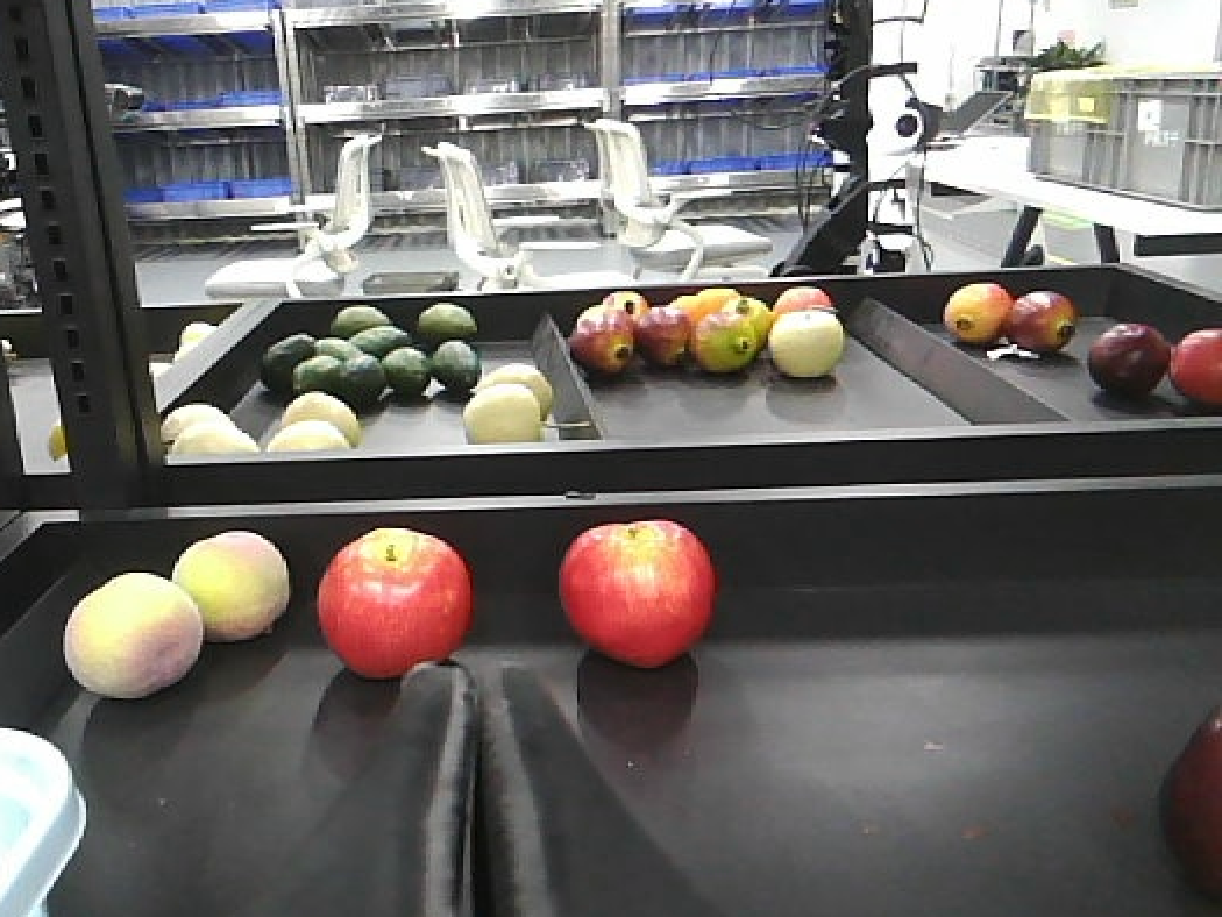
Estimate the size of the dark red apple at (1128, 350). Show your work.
Real size ≈ 7.1 cm
Edge pixels: (1128, 324), (1128, 394)
Size in pixels = 394 - 324 = 70 px
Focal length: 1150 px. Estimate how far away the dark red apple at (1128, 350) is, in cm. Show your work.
Distance from the camera = focal length · real size / size in pixels = 1150 · 7.1 / 70 = 116.6 cm
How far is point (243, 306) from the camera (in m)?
1.561
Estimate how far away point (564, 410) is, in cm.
119.0
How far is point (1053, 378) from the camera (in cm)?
128.5
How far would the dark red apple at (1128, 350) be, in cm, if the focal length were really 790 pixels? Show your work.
Distance from the camera = focal length · real size / size in pixels = 790 · 7.1 / 70 = 80.1 cm
